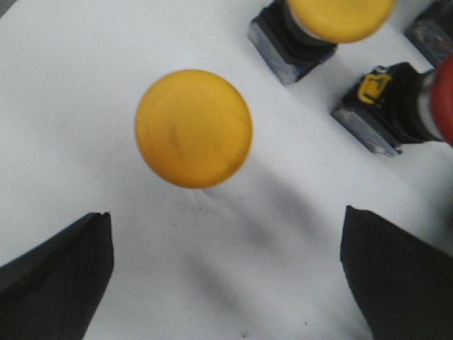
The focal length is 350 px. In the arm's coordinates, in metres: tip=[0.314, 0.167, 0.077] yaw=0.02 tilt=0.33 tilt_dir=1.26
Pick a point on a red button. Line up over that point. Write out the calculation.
Red button: at (442, 85)
Going straight down, the gripper lands at: (208, 210)
Error right in the image ≈ 0.071 m
Error up in the image ≈ 0.060 m
Image right, in the arm's axes = (cos(yaw), sin(yaw)) = (cos(0.02), sin(0.02)) = (1.000, 0.020)
Image up, in the arm's axes = (-sin(yaw), cos(yaw)) = (-0.020, 1.000)
Move = error right × image right + error up × image up = 0.071 × (1.000, 0.020) + 0.060 × (-0.020, 1.000) = (0.070, 0.061) m
Target = tip + move = (0.314, 0.167) + (0.070, 0.061) = (0.384, 0.228) m
Length of the move = √(0.070² + 0.061²) = 0.093 m
Lined up before the move (within 0.02 m)? 0.093 ≥ 0.02, so no
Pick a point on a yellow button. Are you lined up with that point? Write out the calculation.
Yellow button: at (194, 120)
Going straight down, the gripper lands at: (208, 210)
Error right in the image ≈ -0.012 m
Error up in the image ≈ 0.044 m
Image right, in the arm's axes = (cos(yaw), sin(yaw)) = (cos(0.02), sin(0.02)) = (1.000, 0.020)
Image up, in the arm's axes = (-sin(yaw), cos(yaw)) = (-0.020, 1.000)
Move = error right × image right + error up × image up = -0.012 × (1.000, 0.020) + 0.044 × (-0.020, 1.000) = (-0.013, 0.044) m
Target = tip + move = (0.314, 0.167) + (-0.013, 0.044) = (0.301, 0.211) m
Length of the move = √((-0.013)² + 0.044²) = 0.046 m
Lined up (within 0.02 m)? 0.046 ≥ 0.02, so no
